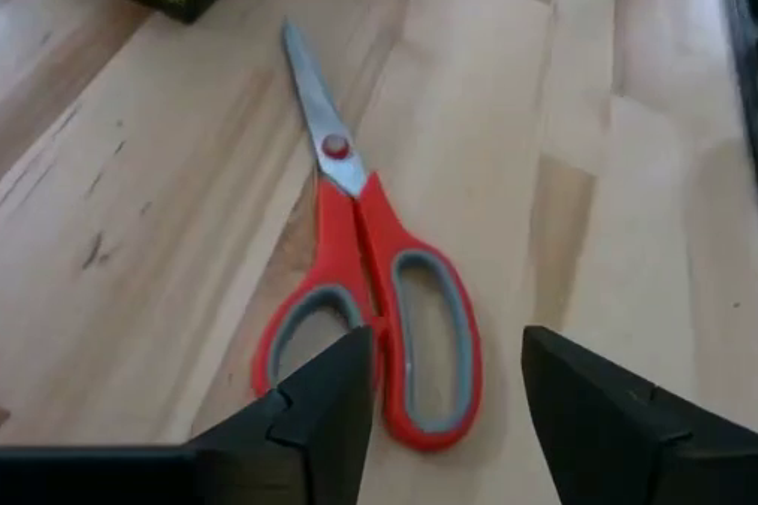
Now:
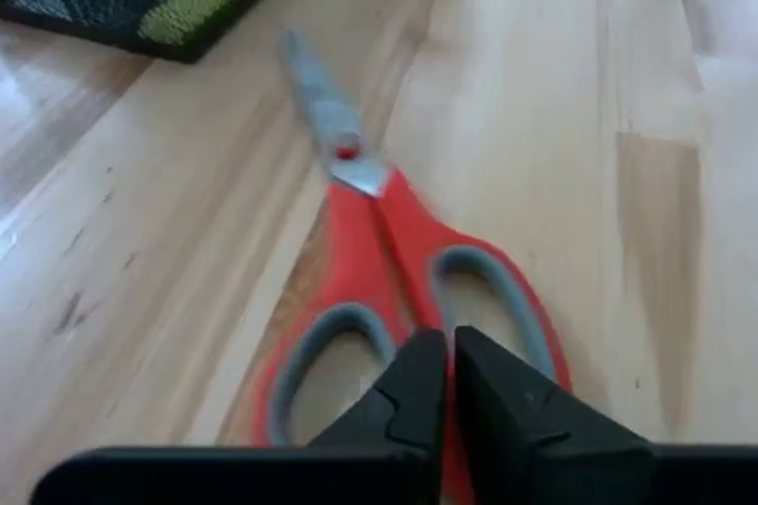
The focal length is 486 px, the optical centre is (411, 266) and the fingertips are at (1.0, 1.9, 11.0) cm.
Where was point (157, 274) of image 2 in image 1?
[169, 224]
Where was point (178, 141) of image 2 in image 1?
[181, 101]
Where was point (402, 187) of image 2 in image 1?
[377, 191]
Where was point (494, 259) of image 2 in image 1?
[441, 264]
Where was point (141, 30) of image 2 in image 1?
out of view
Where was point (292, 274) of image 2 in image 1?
[280, 238]
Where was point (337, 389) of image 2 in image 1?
[315, 346]
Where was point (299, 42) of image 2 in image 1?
[295, 32]
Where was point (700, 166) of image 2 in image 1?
[593, 194]
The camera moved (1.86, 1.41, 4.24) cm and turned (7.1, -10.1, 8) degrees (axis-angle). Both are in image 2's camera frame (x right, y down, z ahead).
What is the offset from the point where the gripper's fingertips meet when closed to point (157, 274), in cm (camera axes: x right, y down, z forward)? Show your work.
Same point in image 1: (169, 224)
Lens distortion: small
Without the rotation = (169, 224) rotated by (-7.1, 10.1, -8) degrees = (269, 311)
Shift in x = 269 - 157 = 112 px
Pixels from centre = 269 - 411 = -142 px
Depth = (focal length × move right - pixels from centre × move ahead) / shift = (486 × 1.86 - (-142) × 4.24) / 112 = (903.96 - (-602.08)) / 112 = 1506.04 / 112 = 13.4 cm
Right of the camera = (x - centre x) × depth / focal length = (157 - 411) × 13.4 / 486 = -7.0 cm
Down from the camera = (y - centre y) × depth / focal length = (274 - 266) × 13.4 / 486 = 0.2 cm
From the fingertips = (right, down, depth) - fingertips = (-7.0, 0.2, 13.4) - (1.0, 1.9, 11.0) = (-8.0, -1.7, 2.4) cm
Between the fingers? no
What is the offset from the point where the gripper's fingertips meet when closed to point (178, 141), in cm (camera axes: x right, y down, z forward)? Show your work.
Same point in image 1: (181, 101)
Lens distortion: small
Without the rotation = (181, 101) rotated by (-7.1, 10.1, -8) degrees = (269, 199)
Shift in x = 269 - 178 = 91 px
Pixels from centre = 269 - 411 = -142 px
Depth = (focal length × move right - pixels from centre × move ahead) / shift = (486 × 1.86 - (-142) × 4.24) / 91 = (903.96 - (-602.08)) / 91 = 1506.04 / 91 = 16.5 cm
Right of the camera = (x - centre x) × depth / focal length = (178 - 411) × 16.5 / 486 = -7.9 cm
Down from the camera = (y - centre y) × depth / focal length = (141 - 266) × 16.5 / 486 = -4.2 cm
From the fingertips = (right, down, depth) - fingertips = (-7.9, -4.2, 16.5) - (1.0, 1.9, 11.0) = (-8.9, -6.1, 5.5) cm
Between the fingers? no
